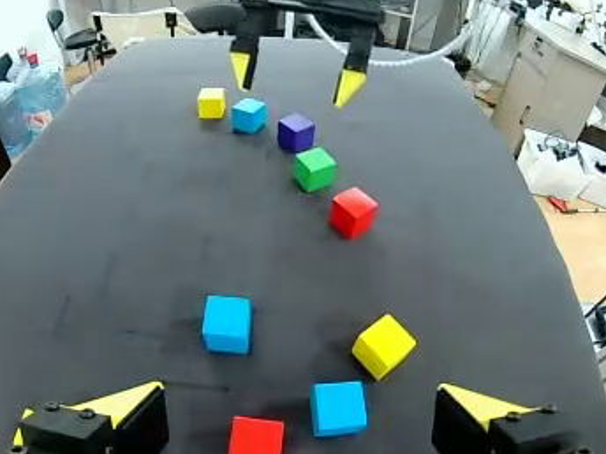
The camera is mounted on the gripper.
Q1. If you rotated this photo by 180 degrees, would the blue cube near (339, 400) be the lower of the two, compared with the green cube near (314, 168)?
A1. No

Q2. Moving the yellow cube near (381, 347) and the purple cube near (295, 127) only sideways so that one eclipses the other as seen from the camera, which does the eclipsing, the purple cube near (295, 127) or the yellow cube near (381, 347)?
A2. The yellow cube

